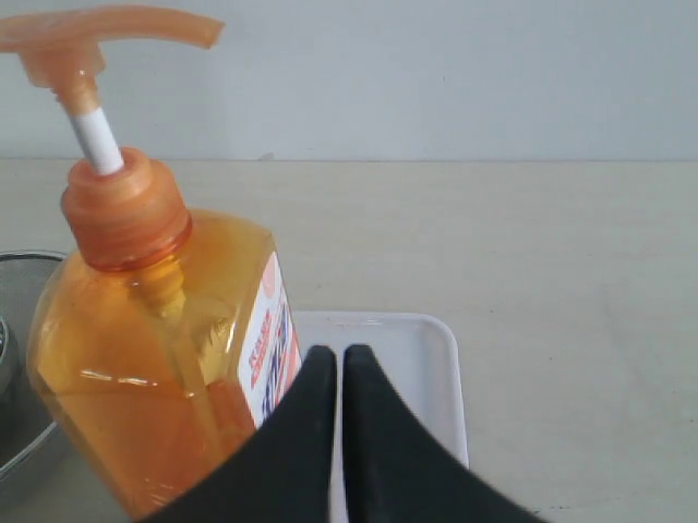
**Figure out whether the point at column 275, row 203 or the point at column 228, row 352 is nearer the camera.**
In this photo, of the point at column 228, row 352 and the point at column 275, row 203, the one closer to the camera is the point at column 228, row 352.

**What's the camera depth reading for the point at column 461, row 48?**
The camera's distance to the point at column 461, row 48 comes out to 22.2 inches.

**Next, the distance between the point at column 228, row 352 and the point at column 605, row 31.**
The distance of the point at column 228, row 352 from the point at column 605, row 31 is about 20.3 inches.

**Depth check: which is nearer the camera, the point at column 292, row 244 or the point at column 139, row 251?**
In this photo, of the point at column 292, row 244 and the point at column 139, row 251, the one closer to the camera is the point at column 139, row 251.

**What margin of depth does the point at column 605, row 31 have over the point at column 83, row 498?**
The front-to-back separation from the point at column 83, row 498 back to the point at column 605, row 31 is 6.8 inches.

